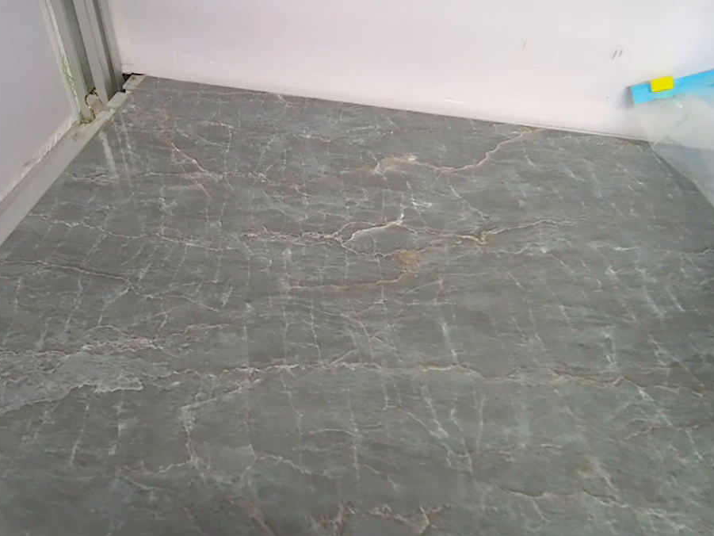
### What's the length of the vector from the surface at (x=5, y=298) to the surface at (x=175, y=32) in inches?
Looks like 10.8 inches.

### how far apart the surface at (x=430, y=180) and the surface at (x=134, y=514)
I need it in inches.
About 9.9 inches, straight-line.

### Which is nearer to the camera, would you say: the surface at (x=709, y=28) or the surface at (x=5, y=298)?
The surface at (x=5, y=298).

### How far is the surface at (x=134, y=514) from where the picture was taken in inches?
The surface at (x=134, y=514) sits about 7.4 inches away.

